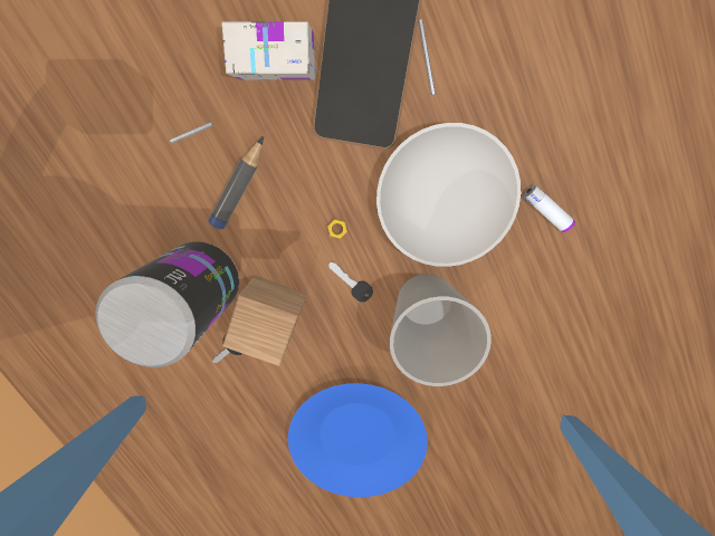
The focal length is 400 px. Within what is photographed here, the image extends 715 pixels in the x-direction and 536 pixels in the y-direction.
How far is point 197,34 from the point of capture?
12.88 inches

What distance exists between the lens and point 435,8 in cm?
31.6

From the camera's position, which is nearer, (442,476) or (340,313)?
(340,313)

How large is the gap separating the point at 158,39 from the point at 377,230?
0.803 ft

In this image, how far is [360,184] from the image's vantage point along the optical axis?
360mm

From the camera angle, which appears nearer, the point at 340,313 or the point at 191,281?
the point at 191,281

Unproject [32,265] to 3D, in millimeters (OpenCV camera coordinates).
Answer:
(-325, -3, 396)

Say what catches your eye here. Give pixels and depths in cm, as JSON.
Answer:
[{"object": "marker", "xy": [236, 187], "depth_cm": 34.9}, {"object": "bowl", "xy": [448, 194], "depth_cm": 35.6}, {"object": "cup", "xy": [437, 333], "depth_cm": 38.0}, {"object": "nut", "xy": [337, 233], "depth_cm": 37.0}, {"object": "can", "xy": [167, 304], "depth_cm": 28.3}, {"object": "block", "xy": [264, 319], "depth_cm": 34.6}]

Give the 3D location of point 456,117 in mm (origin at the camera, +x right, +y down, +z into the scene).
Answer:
(85, -129, 340)

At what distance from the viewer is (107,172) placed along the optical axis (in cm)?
36.5

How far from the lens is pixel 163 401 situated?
0.441m

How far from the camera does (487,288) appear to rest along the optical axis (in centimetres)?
38.7

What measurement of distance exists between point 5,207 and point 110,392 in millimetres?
215

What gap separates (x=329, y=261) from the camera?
38.4cm

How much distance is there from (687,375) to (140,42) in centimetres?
60.7

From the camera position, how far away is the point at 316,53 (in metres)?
0.328

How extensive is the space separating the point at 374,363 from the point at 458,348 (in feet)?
0.342
